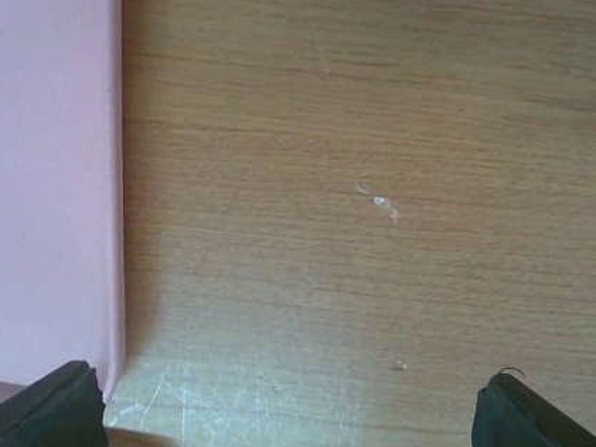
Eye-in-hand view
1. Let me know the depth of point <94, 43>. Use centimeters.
14.1 centimetres.
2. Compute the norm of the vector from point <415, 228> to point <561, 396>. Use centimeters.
About 6.3 centimetres, straight-line.
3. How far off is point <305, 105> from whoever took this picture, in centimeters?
Roughly 14.1 centimetres from the viewpoint.
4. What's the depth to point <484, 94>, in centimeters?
Roughly 13.5 centimetres.
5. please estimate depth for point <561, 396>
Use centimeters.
Its depth is about 15.4 centimetres.
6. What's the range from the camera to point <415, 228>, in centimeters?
14.6 centimetres.
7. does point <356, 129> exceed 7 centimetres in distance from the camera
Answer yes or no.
Yes.
